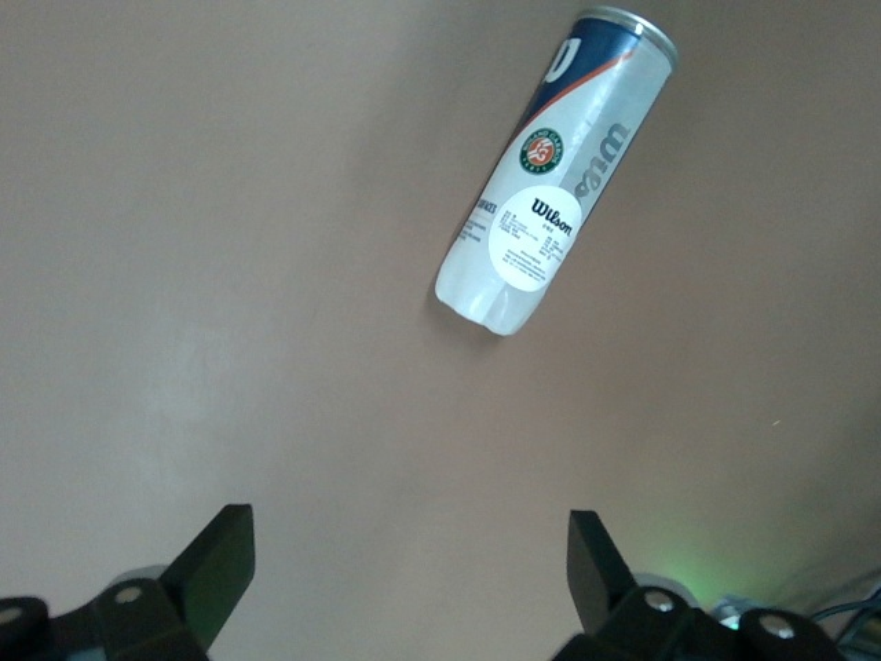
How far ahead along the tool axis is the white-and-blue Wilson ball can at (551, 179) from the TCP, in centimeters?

18.8 centimeters forward.

